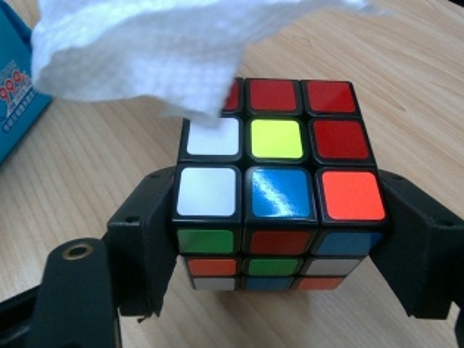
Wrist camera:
dist the tissue located at (171, 50) to the scrambled colour cube located at (274, 170)?
Answer:
3.9 centimetres
Find the true width of the scrambled colour cube located at (274, 170).
Answer:
5.0 centimetres
